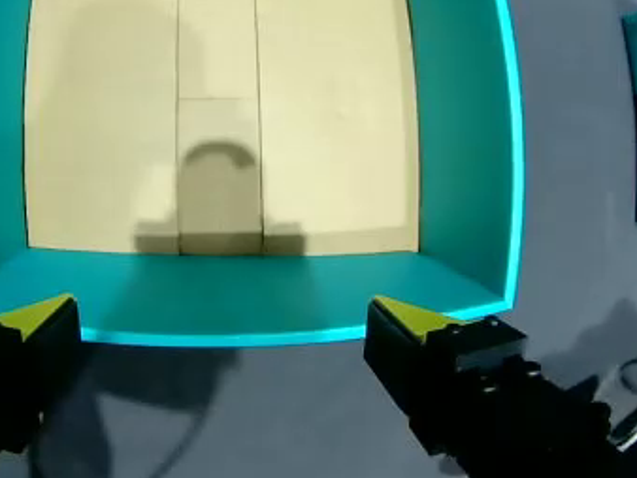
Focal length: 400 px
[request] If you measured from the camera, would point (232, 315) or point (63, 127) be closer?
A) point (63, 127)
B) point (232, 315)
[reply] B) point (232, 315)
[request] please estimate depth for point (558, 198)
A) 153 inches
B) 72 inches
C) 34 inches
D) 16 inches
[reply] D) 16 inches
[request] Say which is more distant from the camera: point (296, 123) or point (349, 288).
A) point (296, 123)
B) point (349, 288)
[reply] A) point (296, 123)
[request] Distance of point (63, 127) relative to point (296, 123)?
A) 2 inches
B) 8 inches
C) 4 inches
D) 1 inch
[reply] B) 8 inches
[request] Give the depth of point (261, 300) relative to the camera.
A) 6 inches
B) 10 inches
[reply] B) 10 inches
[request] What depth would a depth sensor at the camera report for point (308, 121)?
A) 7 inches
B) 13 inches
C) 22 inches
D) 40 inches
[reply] B) 13 inches
